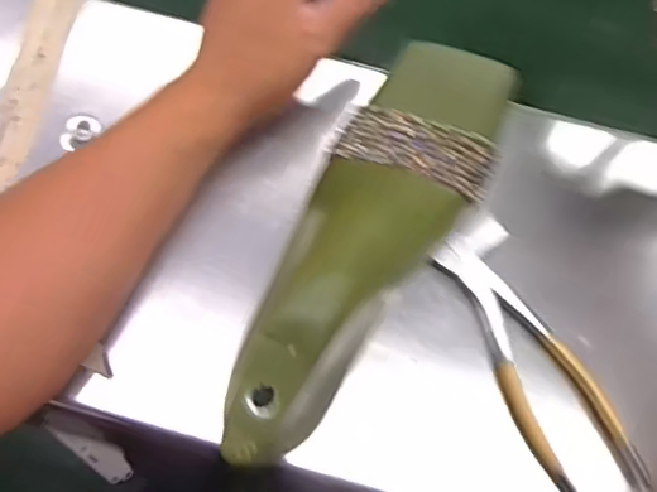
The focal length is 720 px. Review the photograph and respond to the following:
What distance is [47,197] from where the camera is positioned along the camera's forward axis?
0.360 meters

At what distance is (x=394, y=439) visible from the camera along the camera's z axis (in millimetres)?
420

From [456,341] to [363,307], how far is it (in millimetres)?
112

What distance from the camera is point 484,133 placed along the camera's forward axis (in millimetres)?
387

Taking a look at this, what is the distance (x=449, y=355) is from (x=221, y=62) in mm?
209

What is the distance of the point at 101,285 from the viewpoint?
0.380 m

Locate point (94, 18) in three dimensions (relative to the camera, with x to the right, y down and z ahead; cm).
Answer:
(-15.1, -14.7, 45.8)

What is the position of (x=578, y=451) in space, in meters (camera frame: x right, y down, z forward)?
(0.162, 0.134, 0.483)

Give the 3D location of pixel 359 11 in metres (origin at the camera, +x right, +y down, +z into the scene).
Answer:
(0.016, -0.125, 0.387)

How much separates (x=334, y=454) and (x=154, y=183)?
185 millimetres

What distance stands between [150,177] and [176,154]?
1.8cm

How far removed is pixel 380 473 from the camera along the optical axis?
0.418 metres

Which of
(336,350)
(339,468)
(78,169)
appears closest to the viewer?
(336,350)

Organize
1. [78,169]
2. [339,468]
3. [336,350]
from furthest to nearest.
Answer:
1. [339,468]
2. [78,169]
3. [336,350]

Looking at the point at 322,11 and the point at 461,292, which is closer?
the point at 322,11

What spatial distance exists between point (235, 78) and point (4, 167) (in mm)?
154

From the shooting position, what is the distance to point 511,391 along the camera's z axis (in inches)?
16.27

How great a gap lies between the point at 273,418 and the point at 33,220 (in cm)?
15.8

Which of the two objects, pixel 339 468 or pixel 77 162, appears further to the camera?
pixel 339 468

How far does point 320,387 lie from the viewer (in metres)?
0.339

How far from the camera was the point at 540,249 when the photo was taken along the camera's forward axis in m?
0.611

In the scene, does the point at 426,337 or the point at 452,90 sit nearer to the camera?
the point at 452,90

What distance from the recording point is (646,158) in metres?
0.564
